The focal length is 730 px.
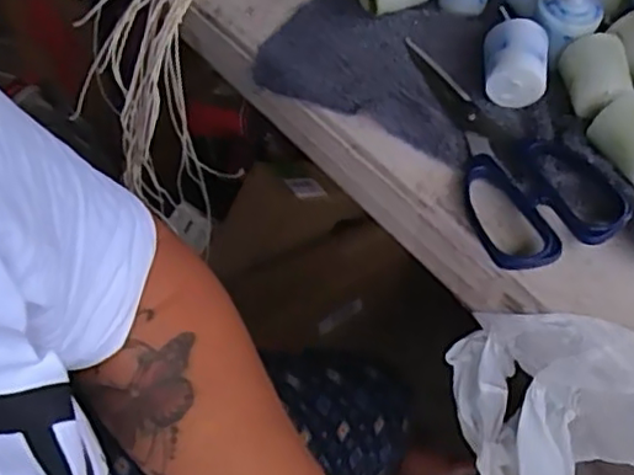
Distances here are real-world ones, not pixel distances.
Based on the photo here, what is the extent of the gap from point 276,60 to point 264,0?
6.9cm

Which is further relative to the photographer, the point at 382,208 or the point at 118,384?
the point at 382,208

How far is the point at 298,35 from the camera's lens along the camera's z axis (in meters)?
0.478

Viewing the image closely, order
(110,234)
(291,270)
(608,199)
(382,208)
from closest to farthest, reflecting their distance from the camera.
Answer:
(110,234) → (608,199) → (382,208) → (291,270)

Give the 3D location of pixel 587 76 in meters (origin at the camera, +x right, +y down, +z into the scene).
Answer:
(0.158, -0.094, 0.424)

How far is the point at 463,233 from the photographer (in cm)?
39.1

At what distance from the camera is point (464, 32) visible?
1.600 ft

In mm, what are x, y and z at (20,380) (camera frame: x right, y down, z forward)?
(-97, 47, 239)

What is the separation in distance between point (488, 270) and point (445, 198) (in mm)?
47

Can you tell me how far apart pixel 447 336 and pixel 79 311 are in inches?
33.04

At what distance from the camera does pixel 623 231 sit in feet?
1.244

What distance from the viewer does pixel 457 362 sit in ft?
1.438

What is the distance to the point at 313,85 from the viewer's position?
0.454 meters

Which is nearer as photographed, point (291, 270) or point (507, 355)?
point (507, 355)

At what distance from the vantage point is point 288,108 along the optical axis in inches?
18.30

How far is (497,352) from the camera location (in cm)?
40.6

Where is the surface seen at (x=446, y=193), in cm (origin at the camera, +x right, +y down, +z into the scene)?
(7.2, -2.4, 40.6)

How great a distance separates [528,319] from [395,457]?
27.0cm

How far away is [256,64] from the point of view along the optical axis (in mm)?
474

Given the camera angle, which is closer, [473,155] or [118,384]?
[118,384]

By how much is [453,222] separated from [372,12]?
0.582 feet

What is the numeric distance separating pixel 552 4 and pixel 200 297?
0.897ft

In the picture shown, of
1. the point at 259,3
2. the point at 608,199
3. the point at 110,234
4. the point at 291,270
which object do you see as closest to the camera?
the point at 110,234
